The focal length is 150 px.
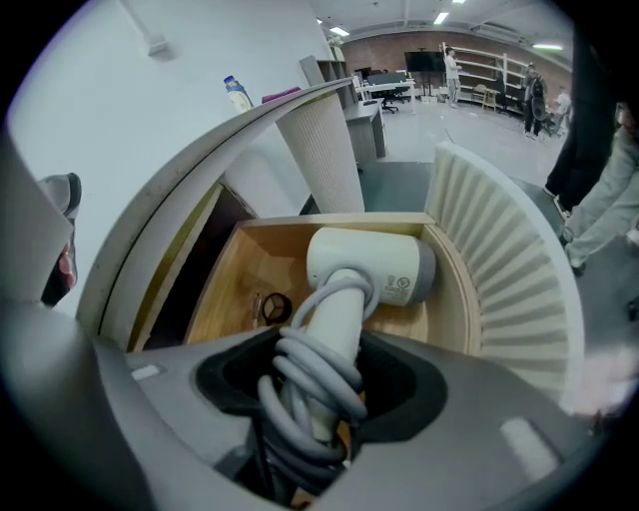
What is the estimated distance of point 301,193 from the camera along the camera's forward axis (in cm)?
111.2

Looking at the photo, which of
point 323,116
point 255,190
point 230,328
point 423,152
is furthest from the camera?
point 423,152

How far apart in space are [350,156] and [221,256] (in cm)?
68.0

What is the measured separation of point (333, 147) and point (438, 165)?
58.7cm

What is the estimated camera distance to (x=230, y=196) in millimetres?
207

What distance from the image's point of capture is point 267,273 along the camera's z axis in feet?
0.939

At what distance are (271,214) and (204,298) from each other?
2.658 feet

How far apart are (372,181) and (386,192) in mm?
198

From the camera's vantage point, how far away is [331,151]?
21.62 inches

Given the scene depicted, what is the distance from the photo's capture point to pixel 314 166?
1.951 feet

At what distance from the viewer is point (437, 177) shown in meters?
0.092

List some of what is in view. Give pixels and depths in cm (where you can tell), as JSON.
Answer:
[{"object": "small dark ring", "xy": [272, 307]}, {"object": "open wooden drawer", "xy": [250, 269], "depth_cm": 26.5}, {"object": "hair dryer", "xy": [364, 264]}]

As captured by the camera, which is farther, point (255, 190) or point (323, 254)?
point (255, 190)

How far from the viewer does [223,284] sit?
0.695 feet

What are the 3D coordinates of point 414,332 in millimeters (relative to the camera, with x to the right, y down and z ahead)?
(120, 101, 162)

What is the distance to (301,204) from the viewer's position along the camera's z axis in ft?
3.736

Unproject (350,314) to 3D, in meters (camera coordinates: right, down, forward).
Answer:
(0.018, 0.036, 0.085)

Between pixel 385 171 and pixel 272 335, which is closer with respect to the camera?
pixel 272 335
